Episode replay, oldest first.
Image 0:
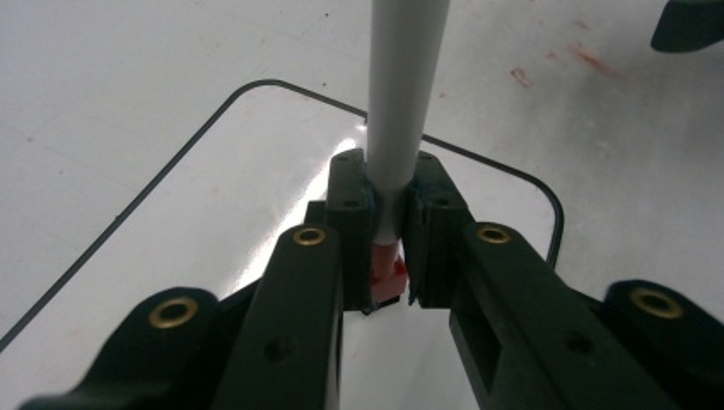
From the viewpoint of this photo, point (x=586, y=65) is 21 cm away.
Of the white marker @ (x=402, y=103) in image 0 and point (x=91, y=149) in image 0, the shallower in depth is the white marker @ (x=402, y=103) in image 0.
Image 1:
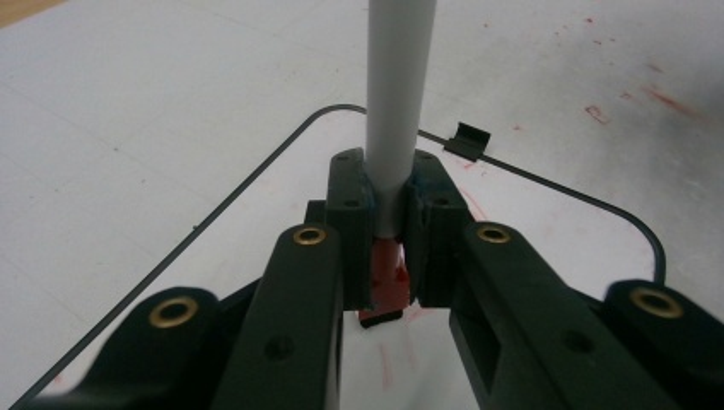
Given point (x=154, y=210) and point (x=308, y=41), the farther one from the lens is point (x=308, y=41).
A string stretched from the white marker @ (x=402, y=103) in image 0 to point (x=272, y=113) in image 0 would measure 12 cm.
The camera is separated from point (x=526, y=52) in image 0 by 21 cm.
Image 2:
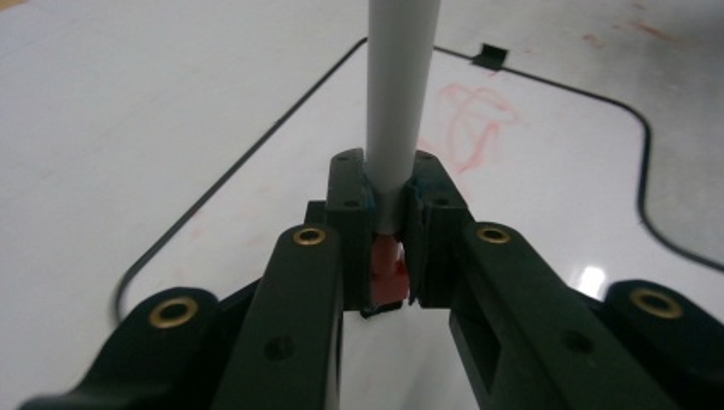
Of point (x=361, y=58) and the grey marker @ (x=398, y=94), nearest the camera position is the grey marker @ (x=398, y=94).
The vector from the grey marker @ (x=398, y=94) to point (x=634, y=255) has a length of 12 cm.
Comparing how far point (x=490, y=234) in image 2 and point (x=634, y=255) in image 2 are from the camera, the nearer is point (x=490, y=234) in image 2.
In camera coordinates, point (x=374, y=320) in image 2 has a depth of 12 cm.
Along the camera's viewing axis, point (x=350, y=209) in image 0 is 8 cm out.
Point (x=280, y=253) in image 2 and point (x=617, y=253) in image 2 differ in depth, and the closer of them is point (x=280, y=253) in image 2.
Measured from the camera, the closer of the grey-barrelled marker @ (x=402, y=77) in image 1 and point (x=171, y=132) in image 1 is the grey-barrelled marker @ (x=402, y=77) in image 1.
